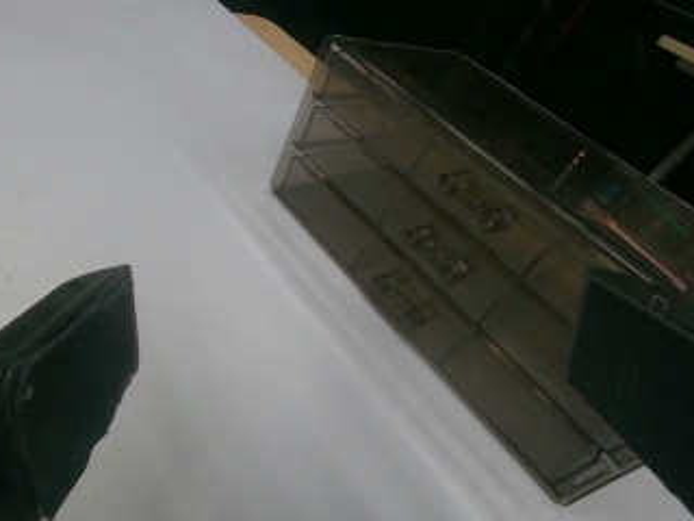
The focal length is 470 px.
Prompt: From the surface at (430, 409), how far is the surface at (376, 309)?
Response: 62mm

Prompt: Give a pixel on any drawer fronts, and its distance along the optical axis in millimeters.
Response: (452, 250), 230mm

